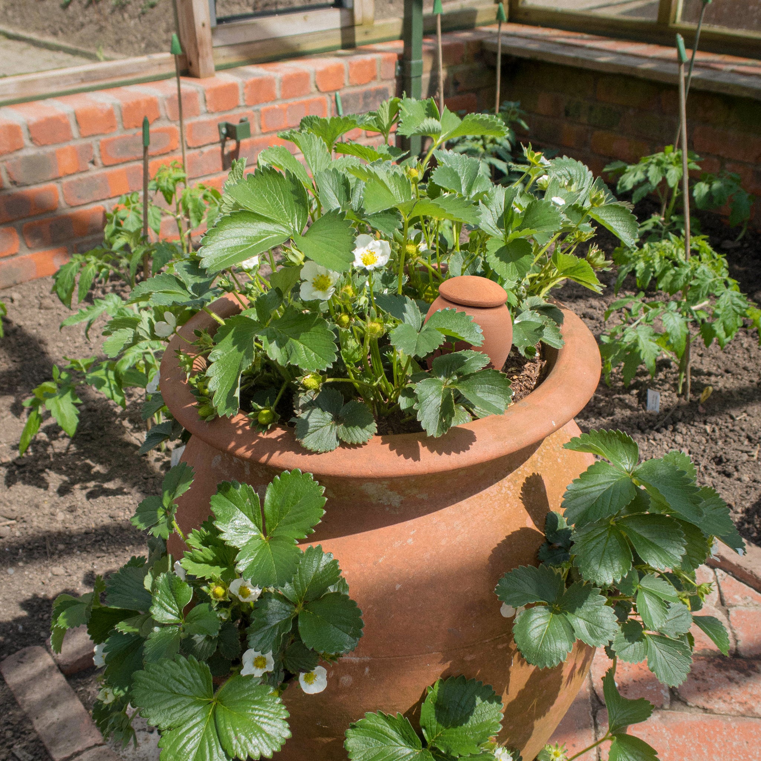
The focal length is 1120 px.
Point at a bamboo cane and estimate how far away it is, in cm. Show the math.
Position in the image: (686, 189)
Opposite edges: (679, 34), (689, 400)
Size in pixels = √((689 − 679)² + (400 − 34)²) = 366 px
Actual size ≈ 62.9 cm
Distance from the camera = focal length × actual size ÷ size in pixels = 1120 × 62.9 ÷ 366 = 192.5 cm
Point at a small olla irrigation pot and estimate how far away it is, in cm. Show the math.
Position in the image: (481, 313)
Opposite edges: (452, 278), (509, 352)
Size in pixels = √((509 − 452)² + (352 − 278)²) = 93 px
Actual size ≈ 9.5 cm
Distance from the camera = focal length × actual size ÷ size in pixels = 1120 × 9.5 ÷ 93 = 114.4 cm
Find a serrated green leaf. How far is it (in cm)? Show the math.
Position in the image: (230, 361)
Opposite edges: (220, 415), (240, 314)
Size in pixels = √((240 − 220)² + (415 − 314)²) = 103 px
Actual size ≈ 9.5 cm
Distance from the camera = focal length × actual size ÷ size in pixels = 1120 × 9.5 ÷ 103 = 103.3 cm
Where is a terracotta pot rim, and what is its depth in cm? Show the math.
Position in the image: (398, 447)
Opposite edges: (185, 425), (590, 398)
Size in pixels = √((590 − 185)² + (425 − 398)²) = 406 px
Actual size ≈ 40.1 cm
Distance from the camera = focal length × actual size ÷ size in pixels = 1120 × 40.1 ÷ 406 = 110.6 cm
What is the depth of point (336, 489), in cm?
111.0
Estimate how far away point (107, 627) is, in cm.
117.7
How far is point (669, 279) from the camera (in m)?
1.986
